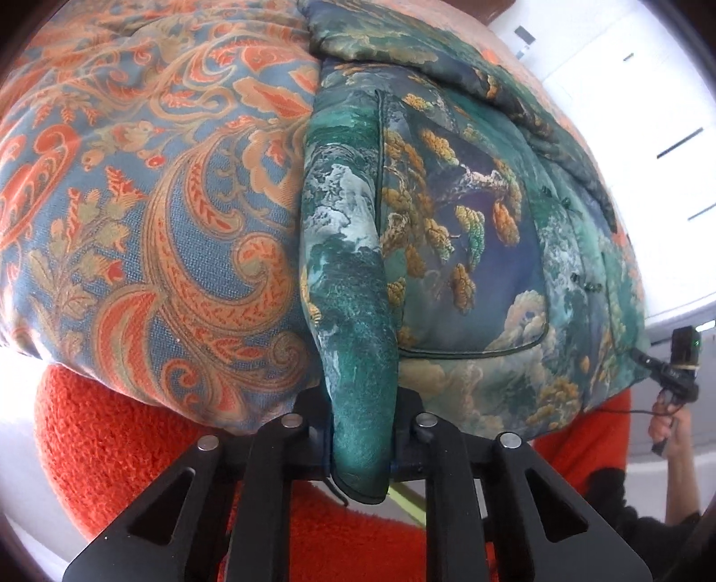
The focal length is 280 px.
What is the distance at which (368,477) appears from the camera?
0.071 meters

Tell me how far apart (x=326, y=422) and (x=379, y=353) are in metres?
0.029

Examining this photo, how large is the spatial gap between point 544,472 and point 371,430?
0.053 meters

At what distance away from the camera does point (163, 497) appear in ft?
0.141

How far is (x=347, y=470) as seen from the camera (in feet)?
0.238

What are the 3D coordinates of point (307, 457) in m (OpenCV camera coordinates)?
(-0.014, 0.046, 0.068)

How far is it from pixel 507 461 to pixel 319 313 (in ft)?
0.231

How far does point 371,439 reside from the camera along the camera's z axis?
0.073 meters

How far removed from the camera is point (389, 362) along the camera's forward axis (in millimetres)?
79

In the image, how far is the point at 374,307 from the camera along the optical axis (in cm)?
8.1

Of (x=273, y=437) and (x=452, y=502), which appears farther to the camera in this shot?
(x=273, y=437)

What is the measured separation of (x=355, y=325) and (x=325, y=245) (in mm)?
28

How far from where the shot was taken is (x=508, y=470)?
55 mm

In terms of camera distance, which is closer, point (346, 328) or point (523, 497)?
point (523, 497)

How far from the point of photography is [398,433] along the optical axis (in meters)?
0.077

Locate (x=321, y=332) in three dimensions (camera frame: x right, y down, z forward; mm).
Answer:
(-10, 10, 81)

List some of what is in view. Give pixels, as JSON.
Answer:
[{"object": "paisley bedspread", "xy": [148, 202]}, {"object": "green landscape-print padded jacket", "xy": [470, 215]}]

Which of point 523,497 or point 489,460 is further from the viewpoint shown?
point 489,460
